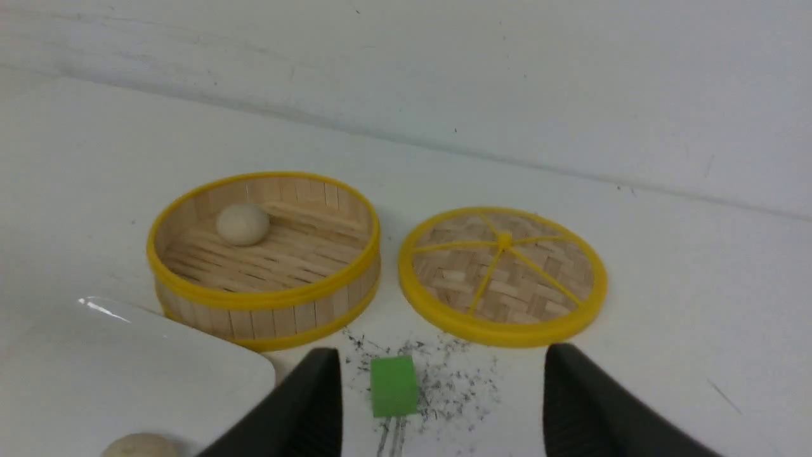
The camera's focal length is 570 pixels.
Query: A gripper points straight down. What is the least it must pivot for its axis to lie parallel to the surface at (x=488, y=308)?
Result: 77 degrees
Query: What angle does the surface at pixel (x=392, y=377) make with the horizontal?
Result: 4 degrees
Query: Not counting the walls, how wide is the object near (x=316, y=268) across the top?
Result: 8.2 inches
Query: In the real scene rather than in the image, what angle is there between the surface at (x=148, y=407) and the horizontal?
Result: 1 degree
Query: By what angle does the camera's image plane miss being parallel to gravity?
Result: 35 degrees
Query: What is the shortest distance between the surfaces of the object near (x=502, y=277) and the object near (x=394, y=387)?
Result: 2.9 inches
